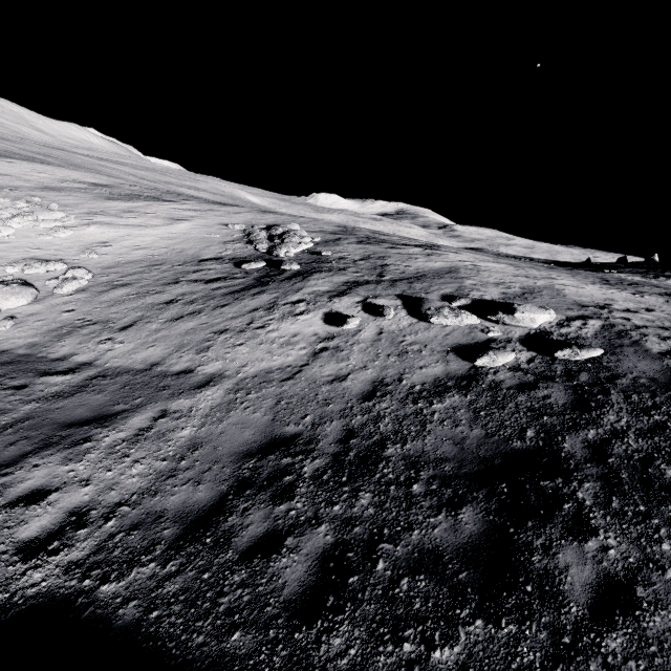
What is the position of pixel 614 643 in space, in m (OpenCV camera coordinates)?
(2.91, 3.21, 3.50)

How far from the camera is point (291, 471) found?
19.6 ft

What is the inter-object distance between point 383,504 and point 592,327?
8.86 m

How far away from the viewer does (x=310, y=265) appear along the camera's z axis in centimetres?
1503

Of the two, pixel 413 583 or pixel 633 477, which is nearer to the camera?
pixel 413 583

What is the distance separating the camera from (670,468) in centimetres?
529

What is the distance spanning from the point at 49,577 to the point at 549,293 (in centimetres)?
1627

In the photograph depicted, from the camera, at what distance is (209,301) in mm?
12633

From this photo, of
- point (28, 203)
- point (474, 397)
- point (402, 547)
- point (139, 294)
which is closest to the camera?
point (402, 547)

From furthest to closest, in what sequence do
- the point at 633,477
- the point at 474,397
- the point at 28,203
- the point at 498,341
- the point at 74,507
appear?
1. the point at 28,203
2. the point at 498,341
3. the point at 474,397
4. the point at 74,507
5. the point at 633,477

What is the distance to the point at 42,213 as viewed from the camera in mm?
19875

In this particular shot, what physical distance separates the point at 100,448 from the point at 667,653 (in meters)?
8.69

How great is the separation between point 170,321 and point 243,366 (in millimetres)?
4280

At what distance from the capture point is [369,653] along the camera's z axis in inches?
143

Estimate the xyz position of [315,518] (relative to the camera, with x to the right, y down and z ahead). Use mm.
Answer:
(-312, 2790, 5117)

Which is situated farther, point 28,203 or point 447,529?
point 28,203

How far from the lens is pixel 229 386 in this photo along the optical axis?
8500 millimetres

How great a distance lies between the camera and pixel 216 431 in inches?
279

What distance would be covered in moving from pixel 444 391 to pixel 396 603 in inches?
172

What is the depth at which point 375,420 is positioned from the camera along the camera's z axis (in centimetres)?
691

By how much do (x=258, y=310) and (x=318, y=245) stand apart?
7847 millimetres

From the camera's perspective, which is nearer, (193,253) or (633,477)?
(633,477)

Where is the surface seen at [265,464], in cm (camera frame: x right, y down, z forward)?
(-128, 237, 615)
